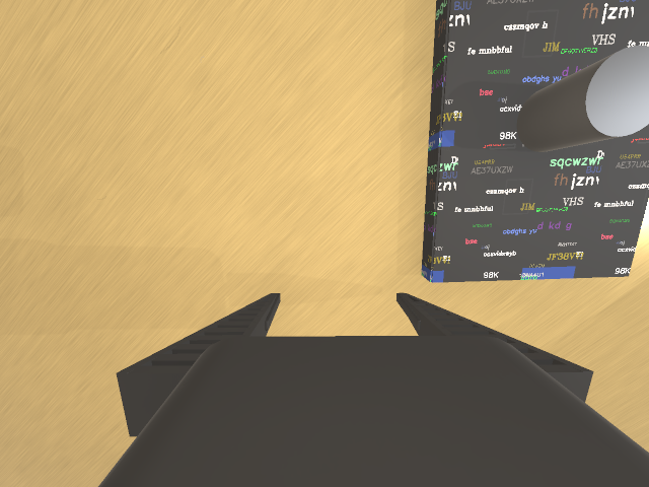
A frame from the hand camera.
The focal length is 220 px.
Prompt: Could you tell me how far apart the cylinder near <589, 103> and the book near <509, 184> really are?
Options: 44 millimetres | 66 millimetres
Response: 44 millimetres

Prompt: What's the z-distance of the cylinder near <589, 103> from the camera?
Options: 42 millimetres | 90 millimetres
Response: 90 millimetres

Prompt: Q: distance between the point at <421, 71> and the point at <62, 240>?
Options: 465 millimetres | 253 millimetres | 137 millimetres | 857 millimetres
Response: 253 millimetres

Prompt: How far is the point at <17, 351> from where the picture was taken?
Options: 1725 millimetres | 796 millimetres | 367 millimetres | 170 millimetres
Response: 170 millimetres

